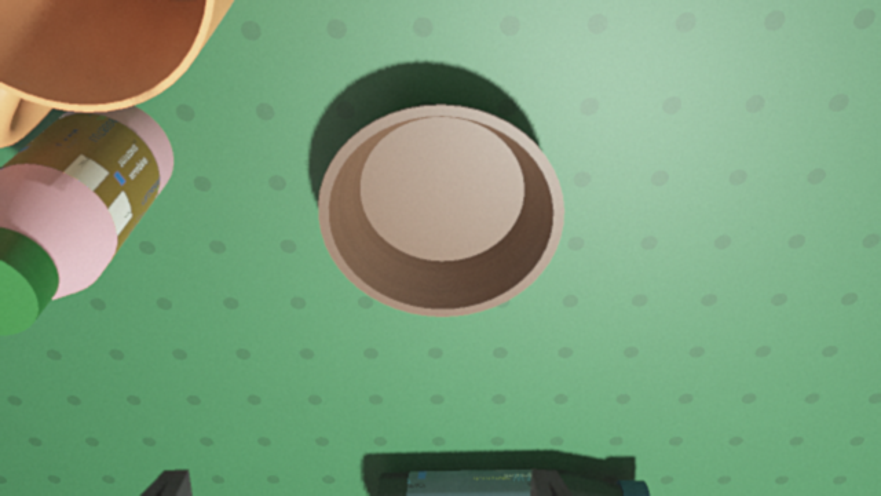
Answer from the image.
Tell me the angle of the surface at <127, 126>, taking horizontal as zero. around 89°
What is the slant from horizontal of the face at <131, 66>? around 86°
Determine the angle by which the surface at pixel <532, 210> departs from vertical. around 24°
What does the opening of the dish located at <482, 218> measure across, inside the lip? around 84 mm
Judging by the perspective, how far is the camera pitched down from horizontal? around 56°
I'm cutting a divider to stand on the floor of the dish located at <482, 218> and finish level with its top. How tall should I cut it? around 21 mm
